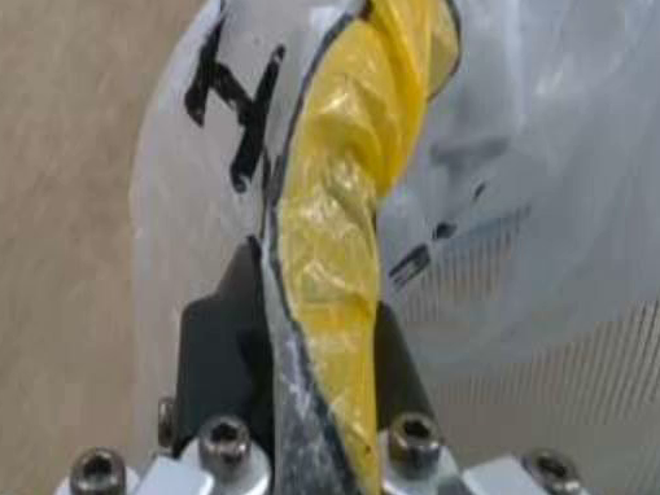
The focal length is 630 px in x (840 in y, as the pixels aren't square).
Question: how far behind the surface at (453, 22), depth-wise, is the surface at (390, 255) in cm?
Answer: 4.4

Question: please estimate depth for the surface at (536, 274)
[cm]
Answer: 19.6

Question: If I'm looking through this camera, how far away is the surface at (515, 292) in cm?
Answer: 19.9

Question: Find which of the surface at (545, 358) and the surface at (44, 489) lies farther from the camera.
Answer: surface at (44, 489)

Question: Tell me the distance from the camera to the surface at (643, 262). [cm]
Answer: 20.4

